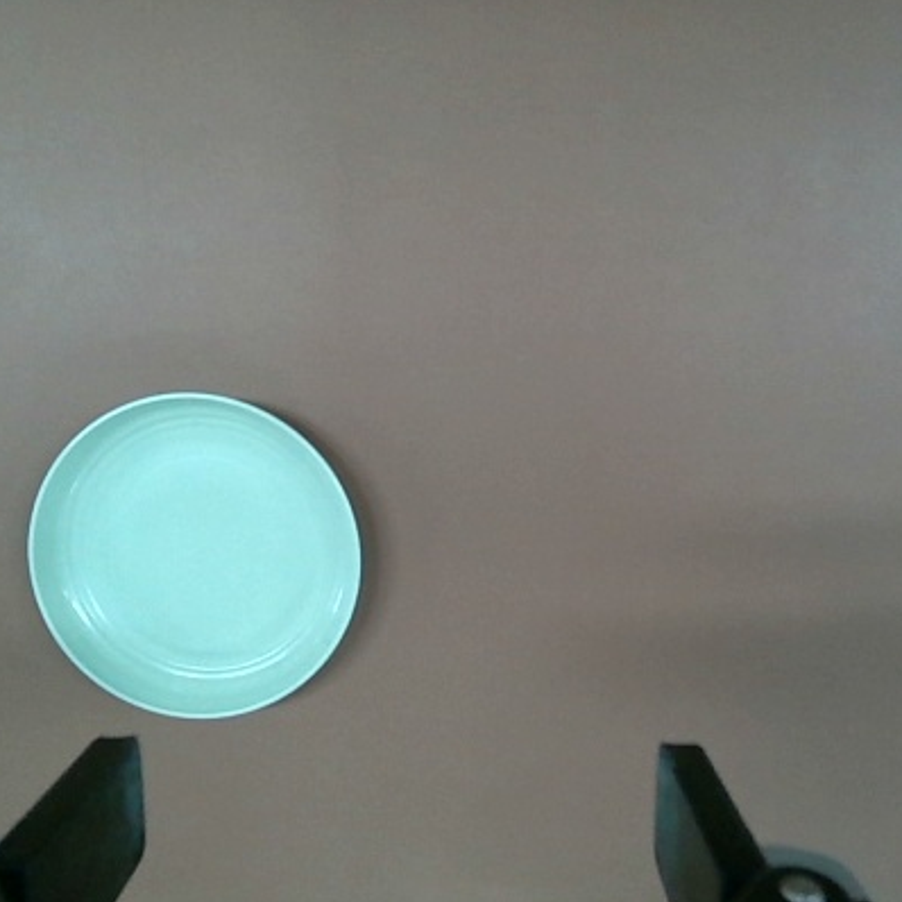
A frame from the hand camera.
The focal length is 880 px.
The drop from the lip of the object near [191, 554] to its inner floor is 19 millimetres.
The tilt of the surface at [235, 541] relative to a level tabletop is 1 deg.
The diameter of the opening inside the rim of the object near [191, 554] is 188 millimetres.
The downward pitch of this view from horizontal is 83 deg.
